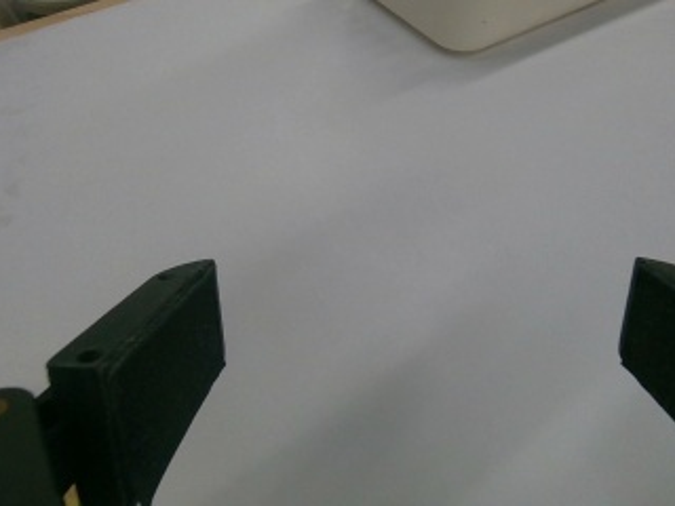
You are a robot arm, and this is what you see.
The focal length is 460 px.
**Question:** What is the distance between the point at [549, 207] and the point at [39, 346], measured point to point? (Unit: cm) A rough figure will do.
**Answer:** Approx. 21 centimeters

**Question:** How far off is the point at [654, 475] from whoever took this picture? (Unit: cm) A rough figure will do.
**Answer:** Approx. 13 centimeters

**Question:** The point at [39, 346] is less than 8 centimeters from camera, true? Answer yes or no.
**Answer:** No

